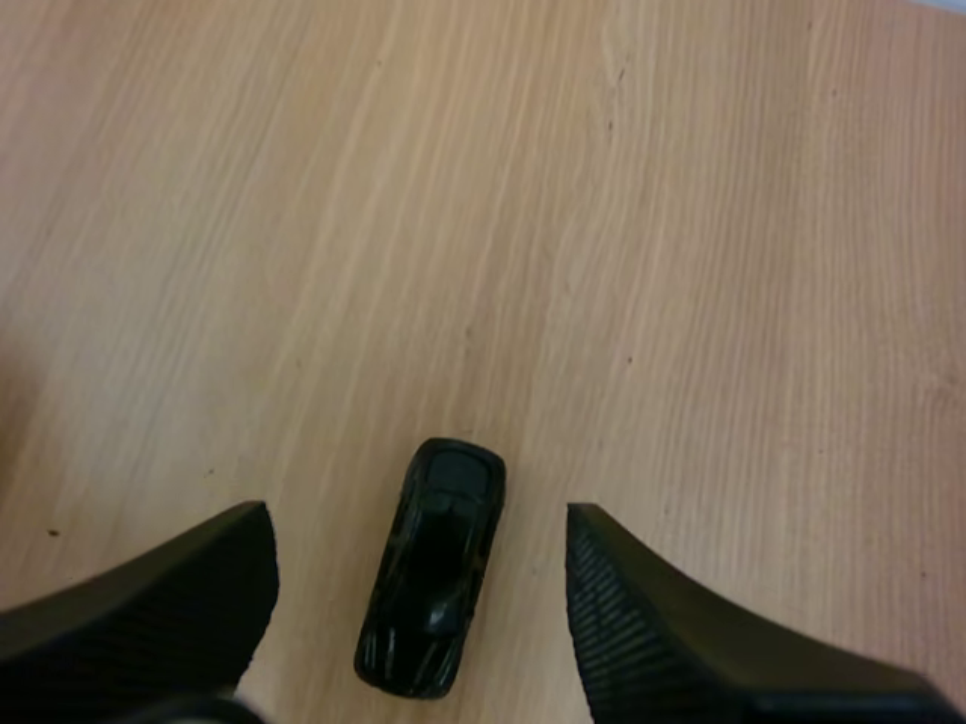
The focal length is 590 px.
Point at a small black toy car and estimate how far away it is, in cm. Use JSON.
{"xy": [436, 560], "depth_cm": 15.0}
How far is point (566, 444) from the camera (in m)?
0.182
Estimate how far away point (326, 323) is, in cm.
18.3
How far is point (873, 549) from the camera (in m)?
0.184
